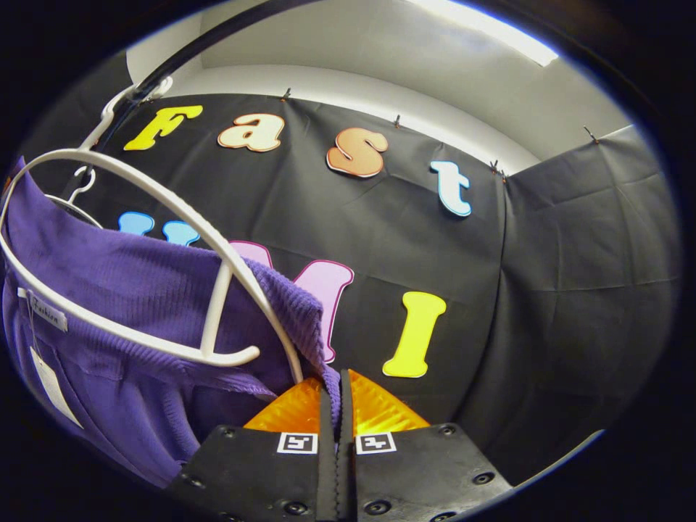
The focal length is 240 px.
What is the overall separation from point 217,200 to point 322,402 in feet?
2.154

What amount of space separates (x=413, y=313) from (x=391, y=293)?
0.333 feet

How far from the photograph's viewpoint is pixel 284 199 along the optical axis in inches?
24.61

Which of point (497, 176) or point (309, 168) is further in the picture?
point (497, 176)

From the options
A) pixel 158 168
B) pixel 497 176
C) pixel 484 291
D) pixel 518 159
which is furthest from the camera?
pixel 518 159

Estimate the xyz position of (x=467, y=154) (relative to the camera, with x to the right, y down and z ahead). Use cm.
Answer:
(59.8, -59.5, 92.9)

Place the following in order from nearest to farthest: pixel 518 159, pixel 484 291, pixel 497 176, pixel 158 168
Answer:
pixel 158 168, pixel 484 291, pixel 497 176, pixel 518 159

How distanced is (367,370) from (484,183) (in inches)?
39.73

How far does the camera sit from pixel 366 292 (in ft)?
2.079

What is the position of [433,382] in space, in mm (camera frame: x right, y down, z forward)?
(289, 449, 633)

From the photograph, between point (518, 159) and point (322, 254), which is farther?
point (518, 159)

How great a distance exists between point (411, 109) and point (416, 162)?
3.114 ft

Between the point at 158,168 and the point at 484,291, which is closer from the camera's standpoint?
the point at 158,168

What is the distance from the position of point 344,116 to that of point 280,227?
0.608 m

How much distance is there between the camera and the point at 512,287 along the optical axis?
74.7 centimetres

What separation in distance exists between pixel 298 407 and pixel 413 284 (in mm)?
632

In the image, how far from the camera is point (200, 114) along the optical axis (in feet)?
1.984

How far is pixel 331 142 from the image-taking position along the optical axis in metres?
0.715

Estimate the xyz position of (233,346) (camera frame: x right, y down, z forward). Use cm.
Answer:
(-7.3, 6.2, 12.7)

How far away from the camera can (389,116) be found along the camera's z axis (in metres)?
0.884

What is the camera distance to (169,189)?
528 mm

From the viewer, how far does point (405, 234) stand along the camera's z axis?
0.709m

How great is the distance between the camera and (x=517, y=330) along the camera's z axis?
654mm
